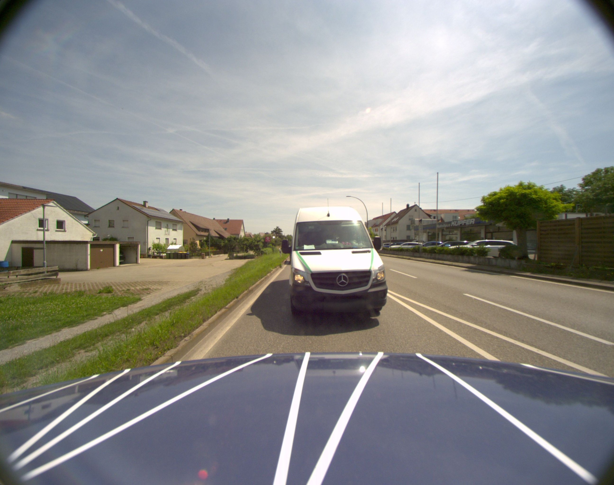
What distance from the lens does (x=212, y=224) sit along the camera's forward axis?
66423 mm

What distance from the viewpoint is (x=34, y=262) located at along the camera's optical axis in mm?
18173

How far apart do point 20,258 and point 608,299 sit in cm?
3437

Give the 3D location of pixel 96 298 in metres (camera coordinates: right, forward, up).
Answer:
(-8.55, 8.70, -2.15)

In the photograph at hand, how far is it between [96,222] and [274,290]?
41448mm

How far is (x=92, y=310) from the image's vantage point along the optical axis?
21.7 ft

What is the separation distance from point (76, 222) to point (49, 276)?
55.5ft

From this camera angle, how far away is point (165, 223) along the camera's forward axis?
38.4m

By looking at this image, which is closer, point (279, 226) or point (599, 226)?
point (599, 226)

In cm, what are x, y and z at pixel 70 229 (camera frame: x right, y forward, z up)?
(-2485, 2256, 157)

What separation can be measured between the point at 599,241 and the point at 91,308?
664 inches

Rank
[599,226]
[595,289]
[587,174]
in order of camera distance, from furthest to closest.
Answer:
[587,174] > [599,226] > [595,289]

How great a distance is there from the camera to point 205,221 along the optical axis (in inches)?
2483

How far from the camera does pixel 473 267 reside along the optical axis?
40.1 ft

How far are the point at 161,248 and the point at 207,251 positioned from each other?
742cm

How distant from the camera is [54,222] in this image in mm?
21050

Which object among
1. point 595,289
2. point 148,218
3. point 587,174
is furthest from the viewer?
point 587,174

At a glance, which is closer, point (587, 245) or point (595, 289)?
point (595, 289)

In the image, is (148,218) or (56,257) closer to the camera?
(56,257)

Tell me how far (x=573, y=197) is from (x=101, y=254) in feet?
208

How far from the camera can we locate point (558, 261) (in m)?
8.49

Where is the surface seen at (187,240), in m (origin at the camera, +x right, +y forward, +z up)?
(-28.17, 50.14, 1.06)

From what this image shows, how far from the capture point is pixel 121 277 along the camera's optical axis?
14.7 metres
